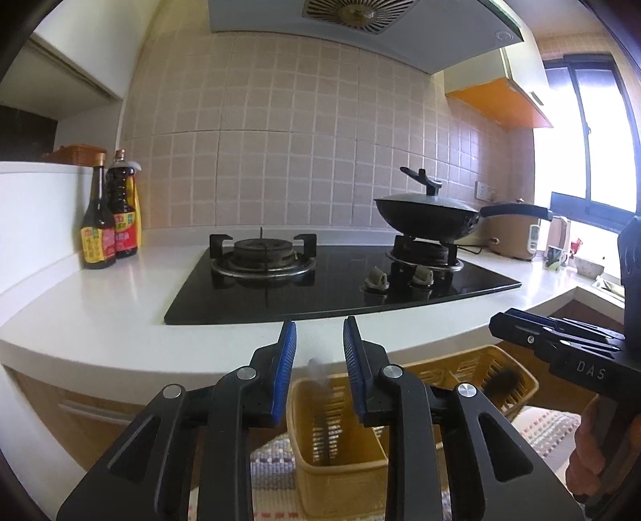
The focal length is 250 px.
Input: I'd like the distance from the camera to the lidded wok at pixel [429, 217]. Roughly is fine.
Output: I'd say 0.51 m.
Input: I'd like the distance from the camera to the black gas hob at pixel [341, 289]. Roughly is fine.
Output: I'd say 0.40 m.
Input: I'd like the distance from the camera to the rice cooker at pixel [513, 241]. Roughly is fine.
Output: I'd say 0.85 m.
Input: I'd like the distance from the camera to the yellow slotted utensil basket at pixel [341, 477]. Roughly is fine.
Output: I'd say 0.10 m.
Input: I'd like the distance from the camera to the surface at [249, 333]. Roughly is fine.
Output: I'd say 0.27 m.
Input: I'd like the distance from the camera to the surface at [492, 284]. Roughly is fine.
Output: I'd say 0.47 m.
